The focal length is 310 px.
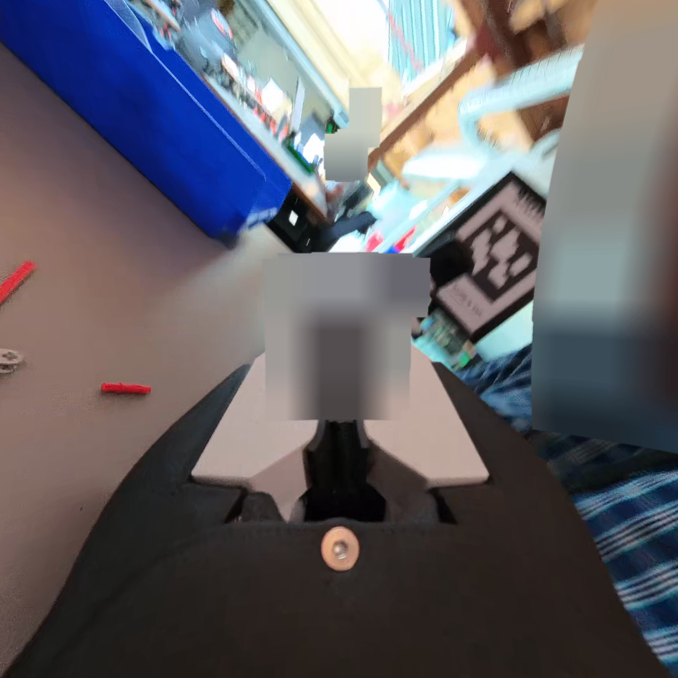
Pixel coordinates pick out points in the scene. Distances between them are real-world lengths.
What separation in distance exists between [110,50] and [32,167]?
0.542ft

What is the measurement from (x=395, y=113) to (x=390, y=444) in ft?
19.353

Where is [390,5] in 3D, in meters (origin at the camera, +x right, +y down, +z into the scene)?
(0.701, -4.493, 4.115)

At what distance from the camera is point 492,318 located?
668mm

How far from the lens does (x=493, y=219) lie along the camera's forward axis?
65.9cm

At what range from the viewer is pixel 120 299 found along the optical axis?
0.211 meters

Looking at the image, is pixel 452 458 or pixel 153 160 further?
pixel 153 160

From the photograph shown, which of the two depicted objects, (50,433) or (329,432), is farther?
(50,433)

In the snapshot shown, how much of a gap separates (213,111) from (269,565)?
0.607 metres

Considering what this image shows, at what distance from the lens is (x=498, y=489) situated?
61 mm

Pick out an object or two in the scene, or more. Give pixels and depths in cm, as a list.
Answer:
- shorter red pin [125, 388]: 16.7 cm
- longer red stick [5, 288]: 15.3 cm
- big blue bin [141, 102]: 31.4 cm

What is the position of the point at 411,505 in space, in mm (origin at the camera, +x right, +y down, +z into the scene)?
(16, 36, 66)

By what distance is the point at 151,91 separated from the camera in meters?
0.308

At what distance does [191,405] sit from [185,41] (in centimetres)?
452.6

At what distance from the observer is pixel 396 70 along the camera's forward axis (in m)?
4.524

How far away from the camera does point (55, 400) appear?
0.143 metres

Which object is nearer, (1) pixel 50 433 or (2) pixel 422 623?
(2) pixel 422 623

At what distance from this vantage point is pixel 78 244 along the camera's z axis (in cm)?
21.3
